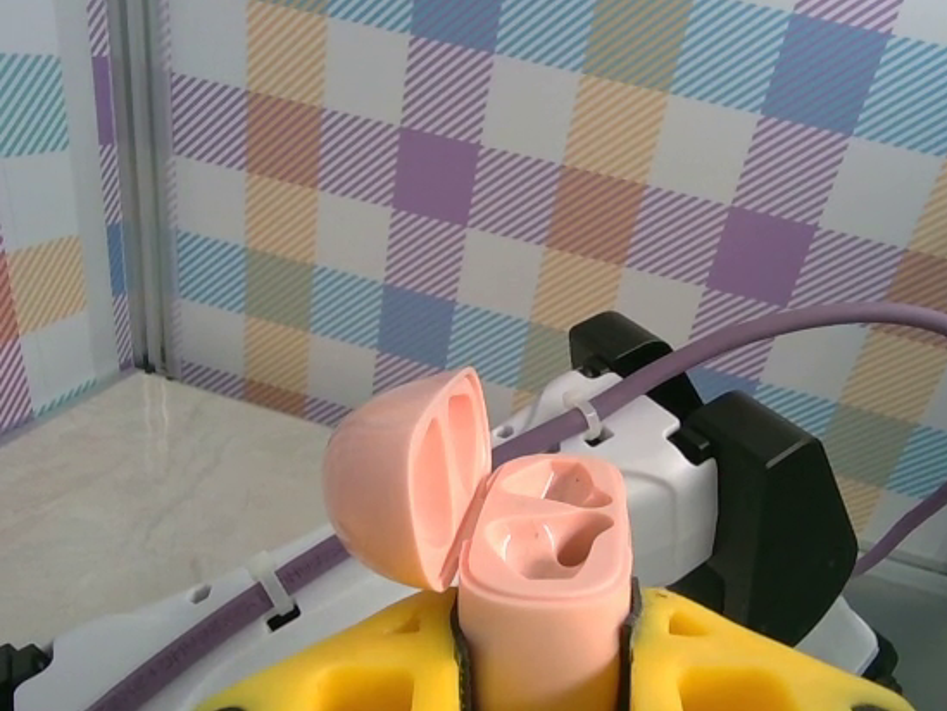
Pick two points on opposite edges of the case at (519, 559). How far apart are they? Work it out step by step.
Actual size ~ 4.5 cm
Endpoints: (394, 390), (616, 690)
Apparent size = sqrt((616 - 394)**2 + (690 - 390)**2) = 373 px
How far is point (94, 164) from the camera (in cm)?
72.0
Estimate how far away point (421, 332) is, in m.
0.805
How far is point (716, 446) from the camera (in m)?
0.191
